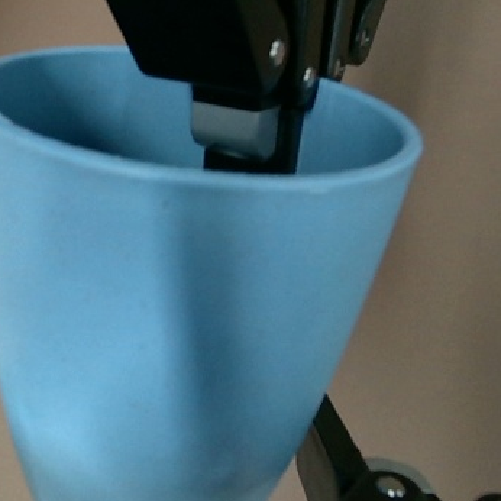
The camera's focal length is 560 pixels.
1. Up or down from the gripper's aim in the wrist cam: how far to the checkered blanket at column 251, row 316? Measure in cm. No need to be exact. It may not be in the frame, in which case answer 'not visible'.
not visible
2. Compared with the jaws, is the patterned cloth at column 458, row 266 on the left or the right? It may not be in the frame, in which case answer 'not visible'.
not visible
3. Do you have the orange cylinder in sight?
no
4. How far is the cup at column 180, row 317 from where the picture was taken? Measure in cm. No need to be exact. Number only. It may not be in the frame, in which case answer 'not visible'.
10
